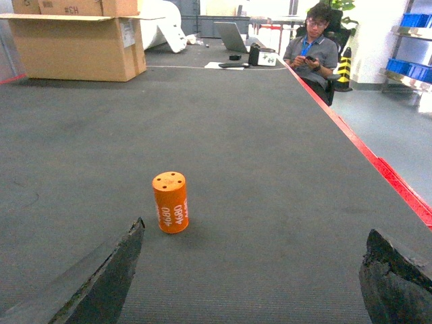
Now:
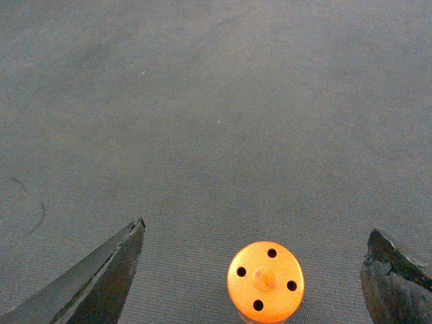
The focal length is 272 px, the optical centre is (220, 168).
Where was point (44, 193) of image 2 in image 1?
[39, 187]
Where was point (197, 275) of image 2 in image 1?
[137, 215]
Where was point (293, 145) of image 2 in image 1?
[199, 165]
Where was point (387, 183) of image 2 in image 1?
[247, 179]
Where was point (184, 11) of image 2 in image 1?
[141, 106]
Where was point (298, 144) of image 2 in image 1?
[202, 165]
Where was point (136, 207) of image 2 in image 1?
[102, 191]
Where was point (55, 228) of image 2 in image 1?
[47, 201]
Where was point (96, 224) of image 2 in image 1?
[75, 199]
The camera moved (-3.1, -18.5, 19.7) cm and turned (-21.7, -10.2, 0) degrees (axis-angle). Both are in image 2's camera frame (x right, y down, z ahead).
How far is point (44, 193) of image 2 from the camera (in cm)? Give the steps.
Same point in image 1: (39, 187)
Lens distortion: small
Without the rotation = (39, 187) rotated by (21.7, 10.2, 0) degrees = (96, 84)
Parallax in y = 84 - 193 = -109 px
Pixels from centre = 84 - 168 = -84 px
Depth = (focal length * move down - pixels from centre * move ahead) / parallax = (272 * (-18.5) - (-84) * 19.7) / (-109) = (-5032 - (-1654.8)) / (-109) = -3377.2 / (-109) = 31.0 cm
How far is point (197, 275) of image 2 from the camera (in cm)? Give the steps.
Same point in image 1: (137, 215)
Lens distortion: small
Without the rotation = (137, 215) rotated by (21.7, 10.2, 0) degrees = (188, 111)
Parallax in y = 111 - 275 = -164 px
Pixels from centre = 111 - 168 = -57 px
Depth = (focal length * move down - pixels from centre * move ahead) / parallax = (272 * (-18.5) - (-57) * 19.7) / (-164) = (-5032 - (-1122.9)) / (-164) = -3909.1 / (-164) = 23.8 cm
